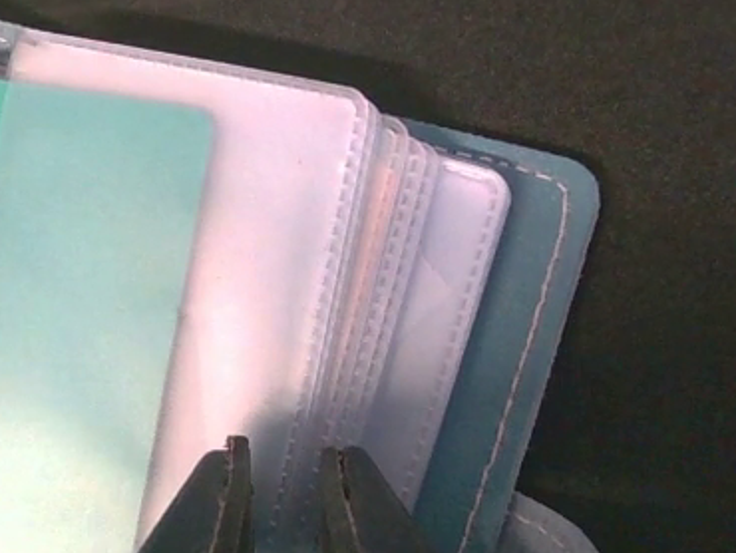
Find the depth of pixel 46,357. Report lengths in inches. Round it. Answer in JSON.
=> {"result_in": 4}
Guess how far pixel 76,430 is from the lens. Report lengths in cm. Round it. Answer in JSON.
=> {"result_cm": 10}
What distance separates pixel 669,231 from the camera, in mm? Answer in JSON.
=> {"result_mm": 100}
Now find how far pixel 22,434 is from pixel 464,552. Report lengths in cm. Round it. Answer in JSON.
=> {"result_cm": 6}
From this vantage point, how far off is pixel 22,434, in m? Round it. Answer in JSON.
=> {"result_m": 0.10}
